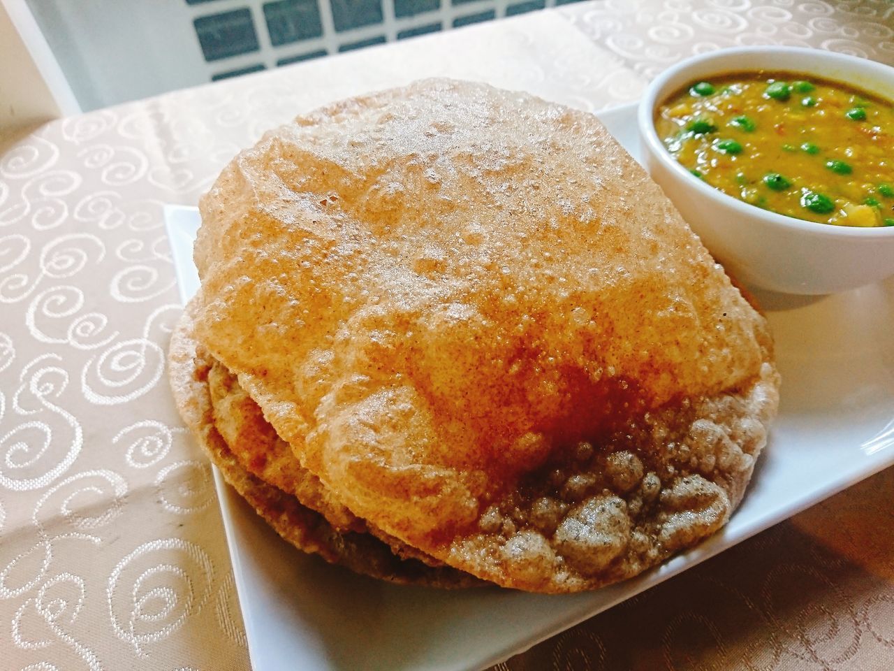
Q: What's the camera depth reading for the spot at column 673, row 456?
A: ~21.0 centimetres.
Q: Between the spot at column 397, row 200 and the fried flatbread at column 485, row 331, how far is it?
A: ~4.3 centimetres.
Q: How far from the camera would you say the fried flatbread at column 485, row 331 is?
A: ~19.7 centimetres.
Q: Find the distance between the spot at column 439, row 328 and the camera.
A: ~19.5 centimetres.
